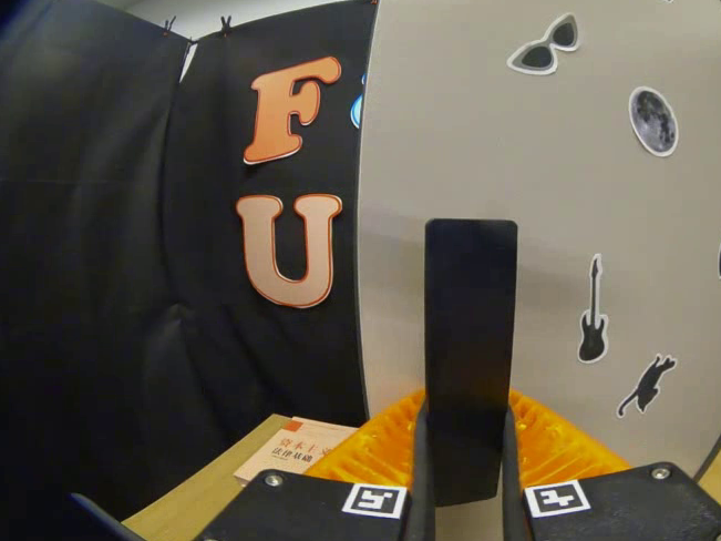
Q: Identify whichever of the point at (205, 456) and the booklet located at (294, 447) lies farther from the camera.
[A] the point at (205, 456)
[B] the booklet located at (294, 447)
A: A
Q: Say the depth of the point at (348, 9).
[A] 93 in
[B] 53 in
[C] 30 in
A: C
Q: Estimate depth: the point at (326, 210).
[A] 52 in
[B] 19 in
[C] 31 in
[D] 85 in
A: C
Q: What distance is the point at (310, 295) from the camera at?
[A] 147 in
[B] 55 in
[C] 90 in
[D] 33 in
A: D
Q: At what distance from the camera does the point at (449, 191) appear?
[A] 4 in
[B] 1 in
[C] 6 in
[D] 2 in
A: C
